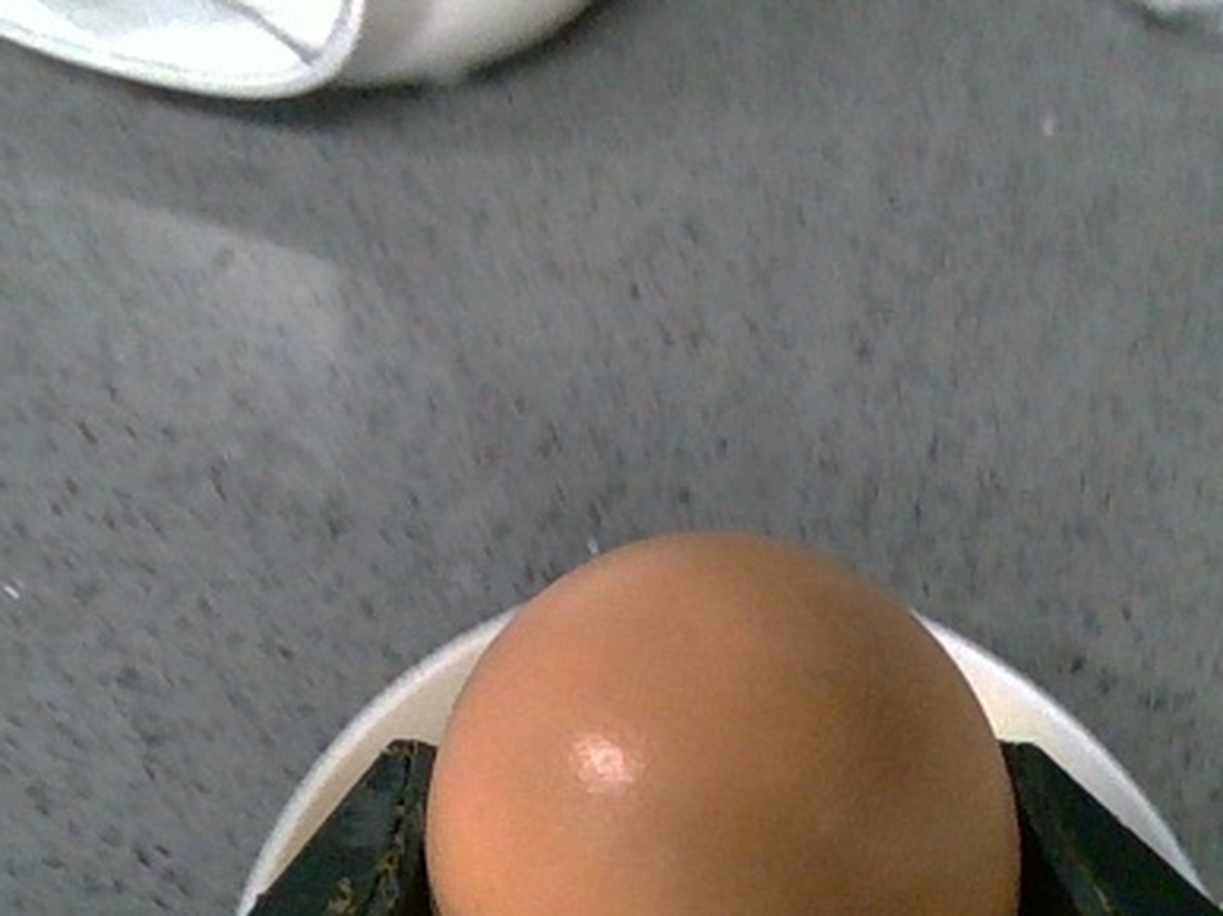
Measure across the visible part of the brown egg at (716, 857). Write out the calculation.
Actual size ≈ 3.9 cm
Endpoints: (431, 857), (1016, 857)
Apparent size = 1016 - 431 = 585 px
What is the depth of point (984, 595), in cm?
23.0
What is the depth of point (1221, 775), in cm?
20.8
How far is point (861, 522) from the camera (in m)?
0.240
